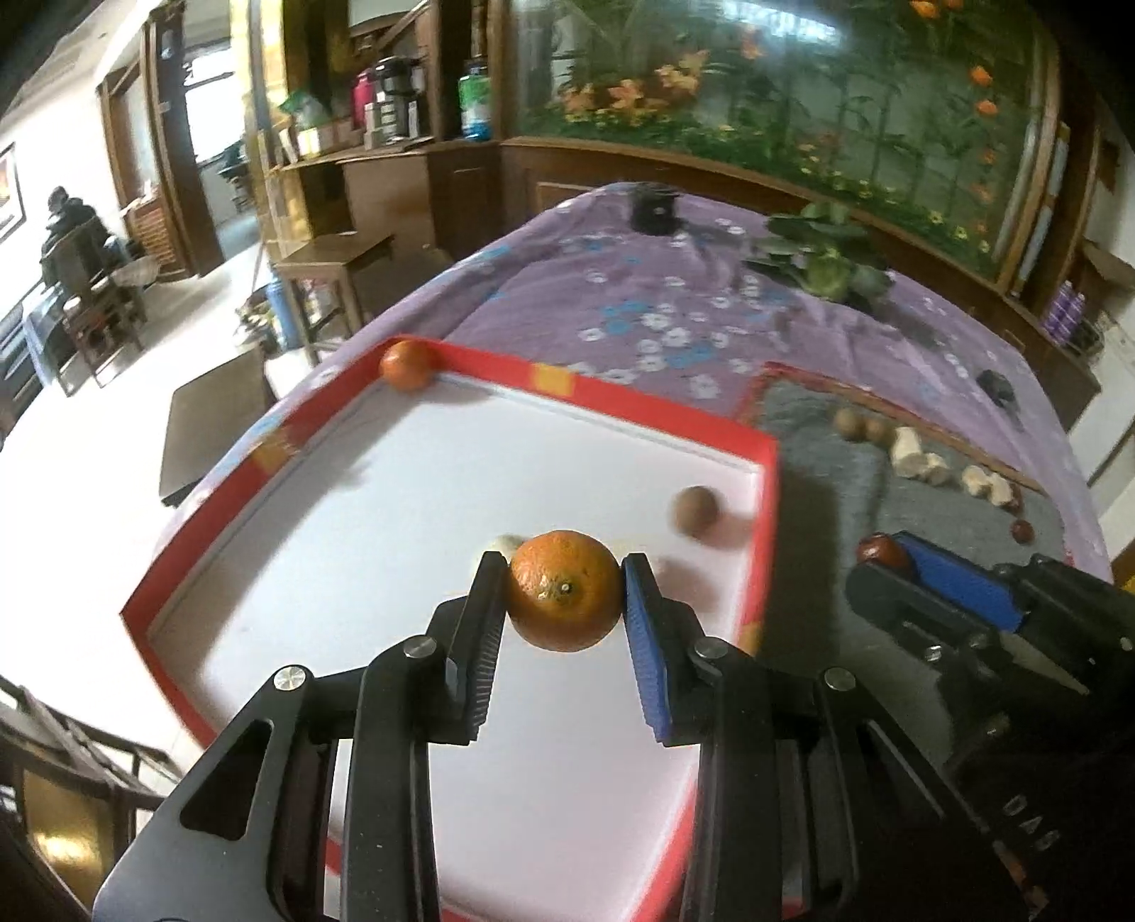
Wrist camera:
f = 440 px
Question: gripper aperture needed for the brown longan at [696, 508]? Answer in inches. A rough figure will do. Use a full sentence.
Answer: The breadth of the brown longan at [696, 508] is about 1 inch.

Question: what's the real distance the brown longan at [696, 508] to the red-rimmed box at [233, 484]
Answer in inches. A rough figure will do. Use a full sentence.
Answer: The vector from the brown longan at [696, 508] to the red-rimmed box at [233, 484] has a length of 10 inches.

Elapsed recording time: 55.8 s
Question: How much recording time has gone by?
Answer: The elapsed recording time is 55.8 s.

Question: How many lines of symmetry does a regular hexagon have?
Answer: A regular hexagon has six lines of symmetry.

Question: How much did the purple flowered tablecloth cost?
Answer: Can't tell from the photo.

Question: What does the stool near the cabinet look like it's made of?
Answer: Brown wood.

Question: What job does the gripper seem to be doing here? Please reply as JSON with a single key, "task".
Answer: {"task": "picking up or placing an orange citrus fruit over a shallow white tray"}

